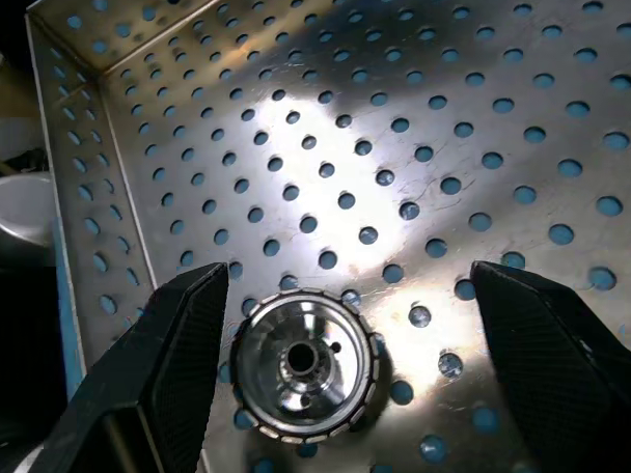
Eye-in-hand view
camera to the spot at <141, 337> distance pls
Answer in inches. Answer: 2.6
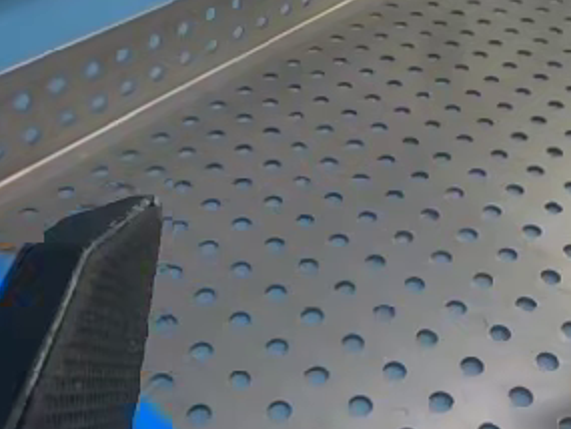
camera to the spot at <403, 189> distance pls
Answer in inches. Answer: 10.8
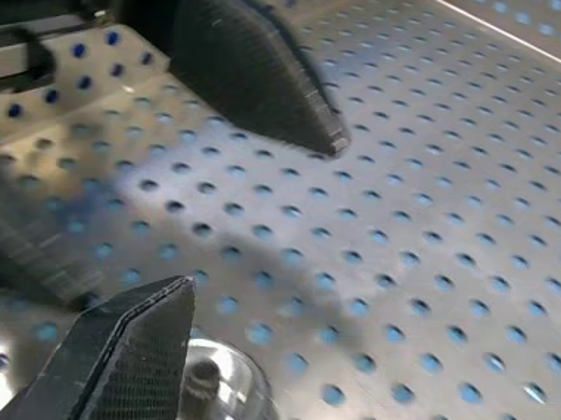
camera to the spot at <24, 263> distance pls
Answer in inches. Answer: 3.6
